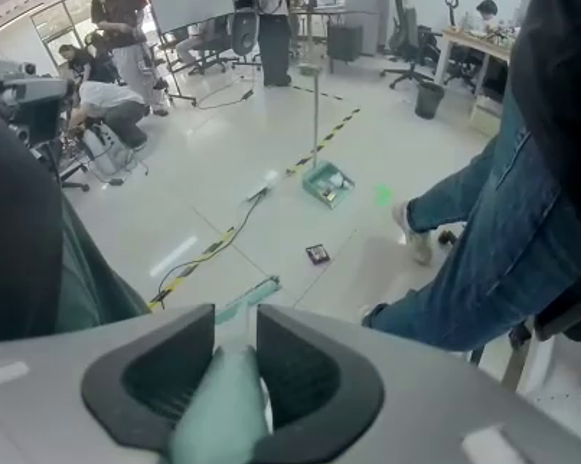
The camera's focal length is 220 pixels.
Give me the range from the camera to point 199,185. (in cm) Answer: 132.3 cm
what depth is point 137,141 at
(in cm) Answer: 158.9 cm
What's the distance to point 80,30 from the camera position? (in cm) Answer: 241.3 cm
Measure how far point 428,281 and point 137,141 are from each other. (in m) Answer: 2.397 m
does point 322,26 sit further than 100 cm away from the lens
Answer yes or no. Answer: yes
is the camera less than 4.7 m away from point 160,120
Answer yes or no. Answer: yes
